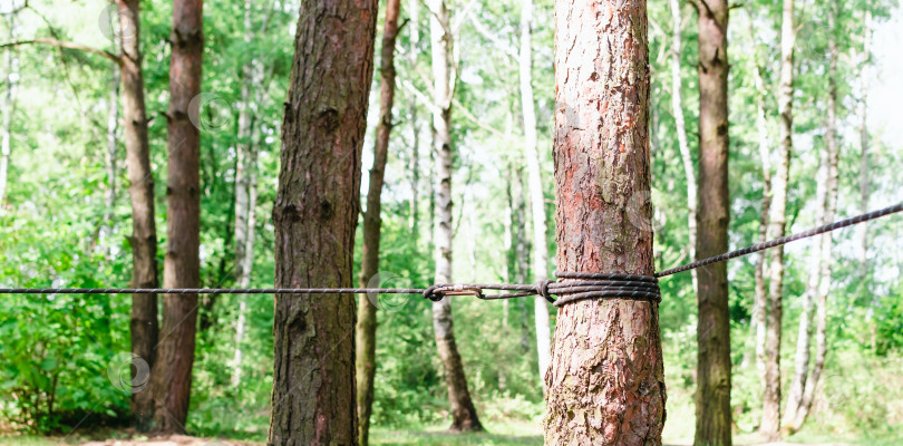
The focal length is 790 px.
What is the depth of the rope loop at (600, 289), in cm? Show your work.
Endpoints: (543, 289), (658, 285)
Actual span ≈ 31.9 cm
Span in pixels = √((658 - 543)² + (289 - 285)²) = 115 px
Depth = focal length · actual span / span in pixels = 790 · 31.9 / 115 = 219.1 cm
